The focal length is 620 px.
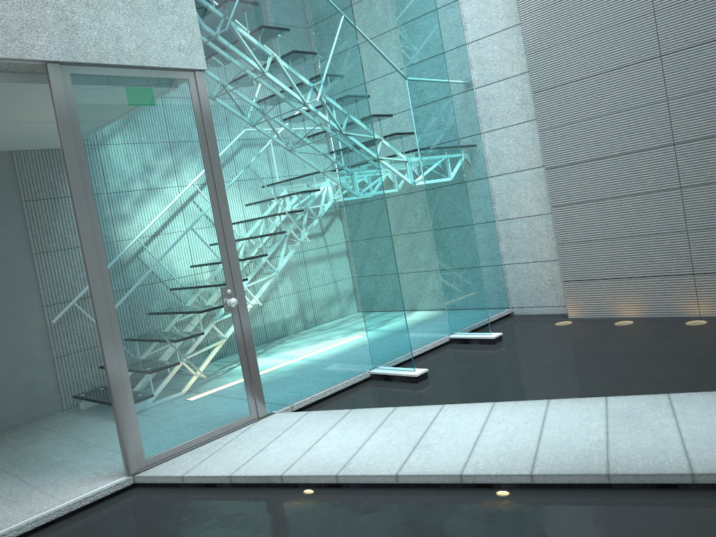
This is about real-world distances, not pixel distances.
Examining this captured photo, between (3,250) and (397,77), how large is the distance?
321 cm

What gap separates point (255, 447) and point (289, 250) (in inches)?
49.4

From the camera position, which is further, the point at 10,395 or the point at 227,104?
the point at 10,395

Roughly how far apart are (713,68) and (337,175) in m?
2.60

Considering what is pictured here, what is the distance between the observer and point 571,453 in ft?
8.01

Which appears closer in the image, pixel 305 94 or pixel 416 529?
pixel 416 529

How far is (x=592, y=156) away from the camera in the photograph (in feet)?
15.7

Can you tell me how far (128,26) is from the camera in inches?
128

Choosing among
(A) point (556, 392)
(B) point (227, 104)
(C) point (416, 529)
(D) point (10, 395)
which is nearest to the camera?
(C) point (416, 529)

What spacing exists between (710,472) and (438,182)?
308 centimetres

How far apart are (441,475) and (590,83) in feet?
11.2

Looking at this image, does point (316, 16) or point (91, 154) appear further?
point (316, 16)

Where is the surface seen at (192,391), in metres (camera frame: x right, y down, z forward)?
(-0.89, 0.78, 3.34)

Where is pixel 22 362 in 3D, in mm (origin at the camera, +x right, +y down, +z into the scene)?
(-2473, 850, 4562)

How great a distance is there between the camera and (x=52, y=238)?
15.7 ft

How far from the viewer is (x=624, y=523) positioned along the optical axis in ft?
6.56

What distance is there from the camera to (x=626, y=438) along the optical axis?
2.49m

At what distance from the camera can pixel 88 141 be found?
3067 millimetres

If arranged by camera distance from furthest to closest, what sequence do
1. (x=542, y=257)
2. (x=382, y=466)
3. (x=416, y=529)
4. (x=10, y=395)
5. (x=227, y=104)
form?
1. (x=542, y=257)
2. (x=10, y=395)
3. (x=227, y=104)
4. (x=382, y=466)
5. (x=416, y=529)

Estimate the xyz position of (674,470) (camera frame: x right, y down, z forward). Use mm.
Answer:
(1105, 780, 2165)

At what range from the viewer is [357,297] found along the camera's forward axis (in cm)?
429

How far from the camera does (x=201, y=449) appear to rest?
3.27 metres

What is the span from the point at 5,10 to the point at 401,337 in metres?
2.83
